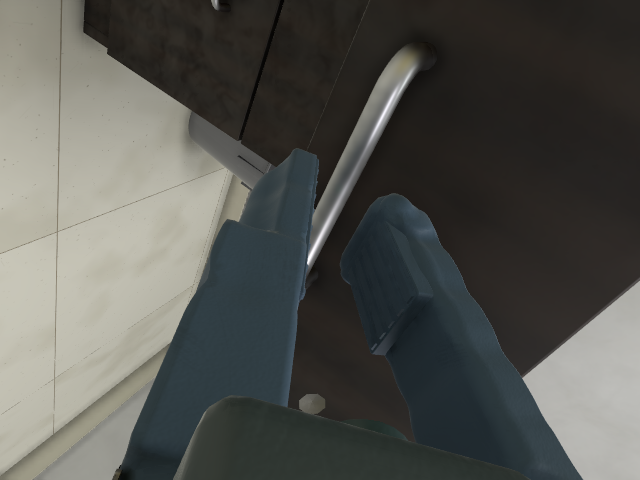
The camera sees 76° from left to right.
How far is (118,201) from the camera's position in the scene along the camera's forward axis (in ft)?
3.359

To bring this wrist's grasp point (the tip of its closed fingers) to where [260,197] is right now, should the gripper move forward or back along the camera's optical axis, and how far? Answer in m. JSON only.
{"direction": "back", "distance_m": 0.027}

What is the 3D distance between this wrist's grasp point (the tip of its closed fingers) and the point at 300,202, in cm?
3.8

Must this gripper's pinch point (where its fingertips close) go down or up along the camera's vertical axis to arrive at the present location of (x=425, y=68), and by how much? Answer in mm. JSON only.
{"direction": "up", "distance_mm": 46}

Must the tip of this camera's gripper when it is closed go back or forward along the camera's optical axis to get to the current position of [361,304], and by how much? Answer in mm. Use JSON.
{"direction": "back", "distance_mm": 19}

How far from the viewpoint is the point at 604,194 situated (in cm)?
14.7

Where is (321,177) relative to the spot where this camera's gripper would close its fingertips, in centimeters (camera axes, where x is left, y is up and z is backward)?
(-0.6, 1.4, -4.9)

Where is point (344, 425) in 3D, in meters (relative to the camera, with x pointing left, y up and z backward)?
(-0.002, -0.015, -0.034)

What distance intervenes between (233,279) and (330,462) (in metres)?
0.054

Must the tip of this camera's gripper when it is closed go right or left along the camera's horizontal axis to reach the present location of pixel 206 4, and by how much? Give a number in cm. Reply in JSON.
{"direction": "left", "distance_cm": 14.6}

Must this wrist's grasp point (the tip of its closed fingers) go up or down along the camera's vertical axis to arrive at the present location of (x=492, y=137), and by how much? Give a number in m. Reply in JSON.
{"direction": "up", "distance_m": 0.023}

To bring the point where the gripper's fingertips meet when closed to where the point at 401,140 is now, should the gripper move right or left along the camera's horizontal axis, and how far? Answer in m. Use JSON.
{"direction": "right", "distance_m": 0.040}

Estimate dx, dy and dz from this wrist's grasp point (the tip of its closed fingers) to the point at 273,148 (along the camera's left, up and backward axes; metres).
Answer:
(0.061, 0.114, -0.438)

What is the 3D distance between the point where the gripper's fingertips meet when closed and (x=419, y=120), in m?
0.058

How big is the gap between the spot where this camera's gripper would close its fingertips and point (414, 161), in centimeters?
5.4

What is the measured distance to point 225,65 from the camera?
1.872 ft

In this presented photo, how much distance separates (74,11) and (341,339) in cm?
73.0

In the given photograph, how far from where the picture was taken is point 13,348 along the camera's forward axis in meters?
1.015

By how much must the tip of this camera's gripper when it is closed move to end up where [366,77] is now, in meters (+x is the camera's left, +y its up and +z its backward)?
(-0.025, 0.051, -0.020)
